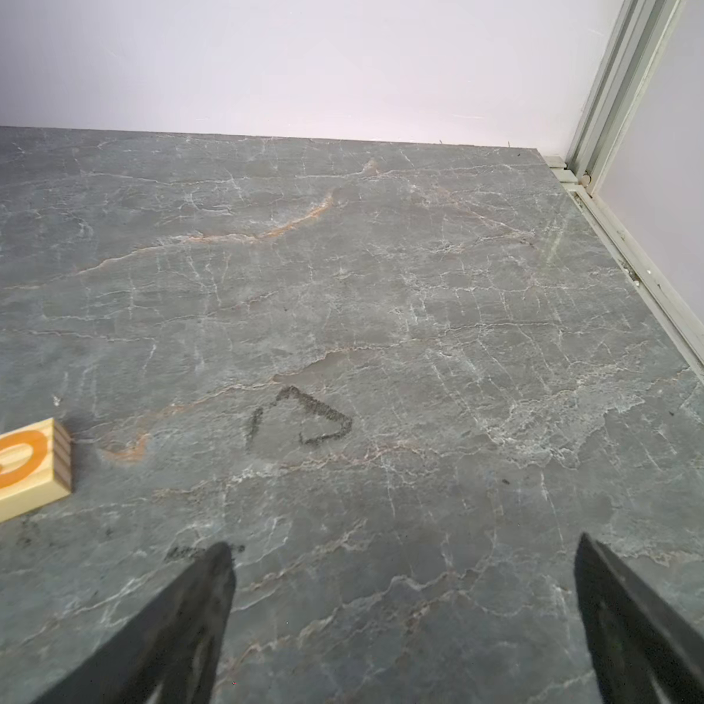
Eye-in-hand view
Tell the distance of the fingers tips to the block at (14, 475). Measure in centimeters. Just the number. 16.2
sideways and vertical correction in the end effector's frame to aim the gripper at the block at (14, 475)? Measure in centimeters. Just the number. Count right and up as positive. [-15.1, -2.3]
